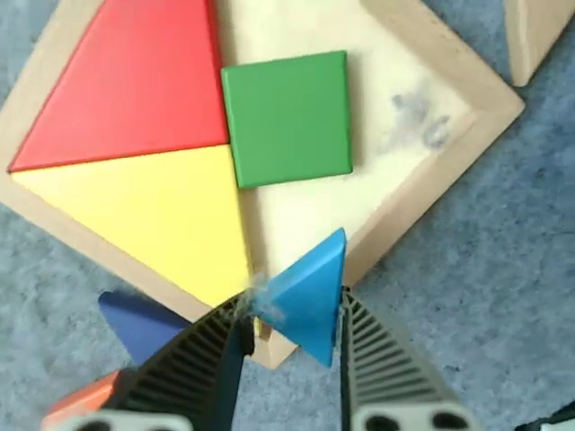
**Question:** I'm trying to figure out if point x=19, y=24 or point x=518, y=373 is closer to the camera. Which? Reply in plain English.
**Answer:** The nearer one is point x=19, y=24.

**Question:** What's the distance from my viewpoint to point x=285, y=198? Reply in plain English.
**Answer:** It's 13.2 centimetres away.

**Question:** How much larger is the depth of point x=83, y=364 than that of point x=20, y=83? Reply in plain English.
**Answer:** About 5.0 centimetres.

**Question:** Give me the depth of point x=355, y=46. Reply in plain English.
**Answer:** About 11.3 centimetres from the camera.

